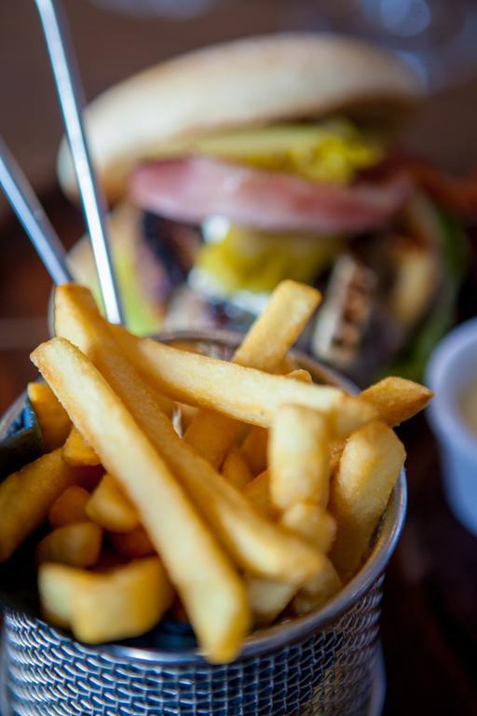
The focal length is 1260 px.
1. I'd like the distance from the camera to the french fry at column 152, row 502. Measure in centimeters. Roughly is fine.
Somewhere near 23 centimeters.
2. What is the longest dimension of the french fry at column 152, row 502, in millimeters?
It's 67 millimeters long.
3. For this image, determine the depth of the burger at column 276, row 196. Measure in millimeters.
Close to 395 millimeters.
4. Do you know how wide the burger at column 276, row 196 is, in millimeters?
I'd estimate 132 millimeters.
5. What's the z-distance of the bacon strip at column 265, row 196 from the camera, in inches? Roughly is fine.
Around 16 inches.
